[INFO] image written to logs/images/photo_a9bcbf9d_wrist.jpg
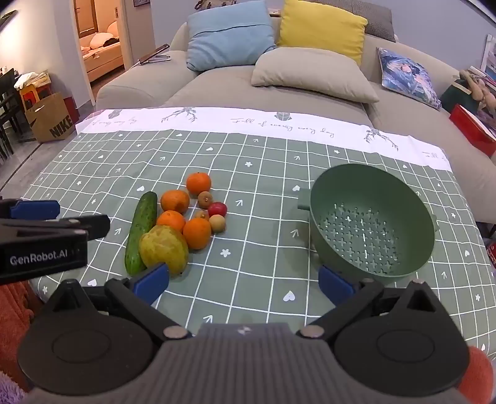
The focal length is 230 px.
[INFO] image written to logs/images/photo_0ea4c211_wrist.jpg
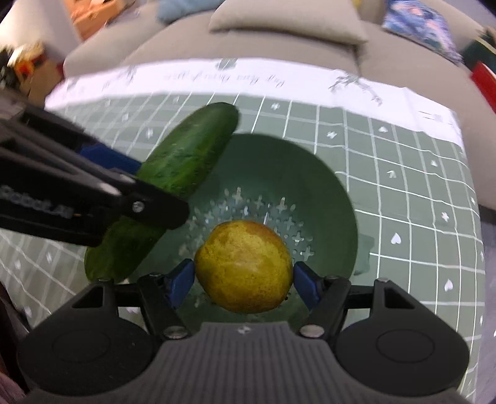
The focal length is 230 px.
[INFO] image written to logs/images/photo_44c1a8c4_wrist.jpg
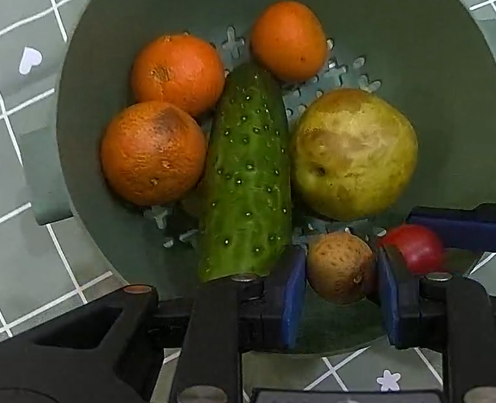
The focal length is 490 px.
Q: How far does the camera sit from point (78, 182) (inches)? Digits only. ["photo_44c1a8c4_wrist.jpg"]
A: 6.8
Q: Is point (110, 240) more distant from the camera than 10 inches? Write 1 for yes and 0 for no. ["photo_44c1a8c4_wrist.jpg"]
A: 0
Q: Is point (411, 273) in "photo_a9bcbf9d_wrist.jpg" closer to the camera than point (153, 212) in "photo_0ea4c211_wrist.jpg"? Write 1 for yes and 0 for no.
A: 0
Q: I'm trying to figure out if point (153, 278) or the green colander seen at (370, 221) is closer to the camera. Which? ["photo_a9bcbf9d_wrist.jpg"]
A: point (153, 278)
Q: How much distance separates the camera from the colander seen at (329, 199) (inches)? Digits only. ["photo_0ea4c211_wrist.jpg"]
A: 8.0
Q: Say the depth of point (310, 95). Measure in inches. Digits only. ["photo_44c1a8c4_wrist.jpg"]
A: 10.7
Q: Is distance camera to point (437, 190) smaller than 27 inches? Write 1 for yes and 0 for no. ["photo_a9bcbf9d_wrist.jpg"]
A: 1
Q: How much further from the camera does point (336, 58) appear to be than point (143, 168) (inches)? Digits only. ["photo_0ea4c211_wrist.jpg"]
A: 12.9
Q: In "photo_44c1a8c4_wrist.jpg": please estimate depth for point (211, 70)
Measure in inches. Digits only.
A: 8.7
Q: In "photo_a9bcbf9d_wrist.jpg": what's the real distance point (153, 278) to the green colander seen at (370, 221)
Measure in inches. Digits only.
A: 14.5
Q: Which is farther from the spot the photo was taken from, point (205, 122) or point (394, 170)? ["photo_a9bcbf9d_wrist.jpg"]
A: point (205, 122)
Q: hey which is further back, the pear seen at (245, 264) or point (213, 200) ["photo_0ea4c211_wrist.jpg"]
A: point (213, 200)
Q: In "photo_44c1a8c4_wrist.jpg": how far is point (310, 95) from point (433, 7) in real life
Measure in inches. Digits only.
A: 3.4
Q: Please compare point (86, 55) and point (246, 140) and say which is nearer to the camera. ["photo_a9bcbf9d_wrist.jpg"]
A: point (246, 140)
